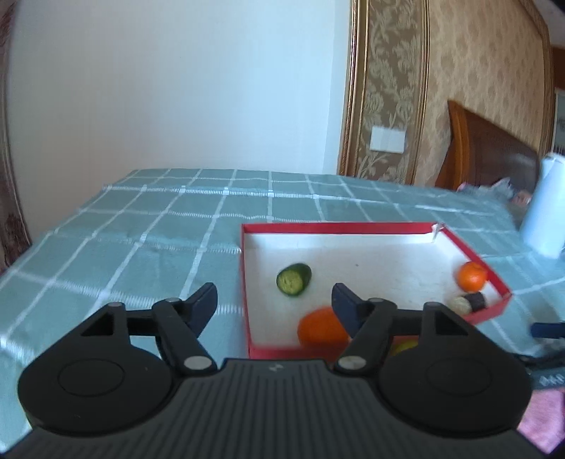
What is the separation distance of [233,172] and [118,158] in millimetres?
429

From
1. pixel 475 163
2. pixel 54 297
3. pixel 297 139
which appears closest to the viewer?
pixel 54 297

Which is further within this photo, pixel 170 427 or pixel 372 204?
pixel 372 204

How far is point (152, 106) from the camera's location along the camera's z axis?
709mm

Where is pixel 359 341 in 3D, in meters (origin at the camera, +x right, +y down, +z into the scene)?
(0.025, 0.035, 0.070)

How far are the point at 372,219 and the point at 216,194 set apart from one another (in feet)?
0.99

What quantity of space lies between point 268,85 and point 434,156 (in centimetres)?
85.7

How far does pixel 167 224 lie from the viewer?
1.254 ft

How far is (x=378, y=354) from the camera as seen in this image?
64 millimetres

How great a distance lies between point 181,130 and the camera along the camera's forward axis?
2.535 feet

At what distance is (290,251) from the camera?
33.8cm

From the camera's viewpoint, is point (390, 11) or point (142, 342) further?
point (390, 11)

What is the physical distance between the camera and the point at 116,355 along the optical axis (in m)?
0.06

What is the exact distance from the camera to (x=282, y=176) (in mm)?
650

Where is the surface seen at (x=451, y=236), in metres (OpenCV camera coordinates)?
(0.276, 0.020, 0.349)

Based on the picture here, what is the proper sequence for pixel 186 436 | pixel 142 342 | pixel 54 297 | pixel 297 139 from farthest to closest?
pixel 297 139
pixel 54 297
pixel 142 342
pixel 186 436

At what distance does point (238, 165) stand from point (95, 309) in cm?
72.8

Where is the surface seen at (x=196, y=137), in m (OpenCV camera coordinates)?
(-0.258, -0.279, 0.798)

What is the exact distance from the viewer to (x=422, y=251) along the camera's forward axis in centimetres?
35.6

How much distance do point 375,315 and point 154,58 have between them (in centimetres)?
88.3

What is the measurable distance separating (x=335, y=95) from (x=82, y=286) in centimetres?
90.2

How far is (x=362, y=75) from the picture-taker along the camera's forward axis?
761 millimetres

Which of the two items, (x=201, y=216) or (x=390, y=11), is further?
(x=390, y=11)
